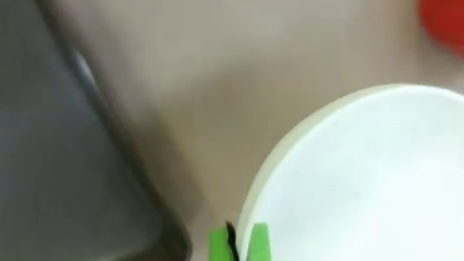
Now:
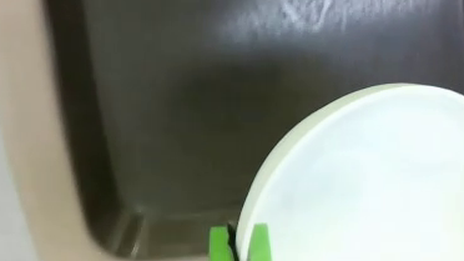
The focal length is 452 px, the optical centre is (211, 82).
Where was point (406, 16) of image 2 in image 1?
[31, 120]
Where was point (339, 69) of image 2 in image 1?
out of view
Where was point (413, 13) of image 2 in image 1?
[37, 113]
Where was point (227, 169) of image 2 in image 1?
out of view
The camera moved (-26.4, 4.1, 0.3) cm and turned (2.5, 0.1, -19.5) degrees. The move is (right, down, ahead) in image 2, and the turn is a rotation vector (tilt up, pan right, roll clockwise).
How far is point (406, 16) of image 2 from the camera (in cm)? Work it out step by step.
Same point in image 1: (31, 120)
Lens distortion: too large to triangulate
Depth ≈ 29.3 cm
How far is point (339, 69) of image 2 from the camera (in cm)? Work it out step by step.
Same point in image 1: out of view, so can't triangulate
Depth ≈ 29.6 cm
